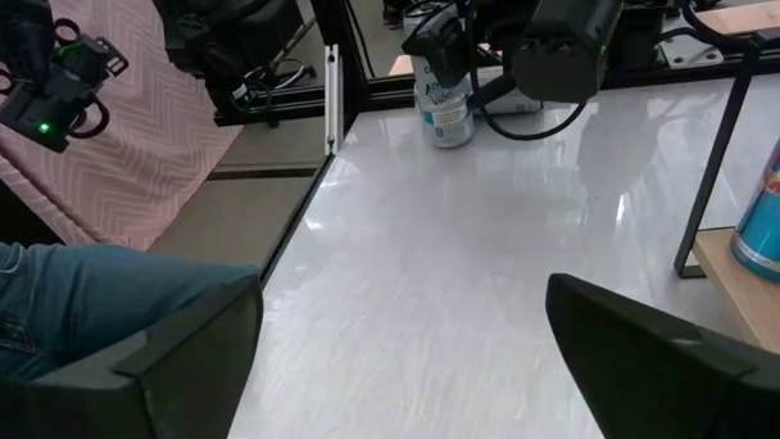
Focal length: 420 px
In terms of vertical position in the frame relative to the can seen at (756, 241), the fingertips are further down.
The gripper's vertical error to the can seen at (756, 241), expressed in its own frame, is 0.037 m down.
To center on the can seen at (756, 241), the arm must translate right.
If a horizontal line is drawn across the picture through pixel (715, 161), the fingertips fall below it.
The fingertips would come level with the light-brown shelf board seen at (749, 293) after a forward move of 0.125 m.
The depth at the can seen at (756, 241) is 0.246 m.
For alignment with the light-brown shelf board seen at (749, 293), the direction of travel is right.
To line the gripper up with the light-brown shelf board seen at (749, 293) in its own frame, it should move 0.221 m to the right and 0.067 m down.
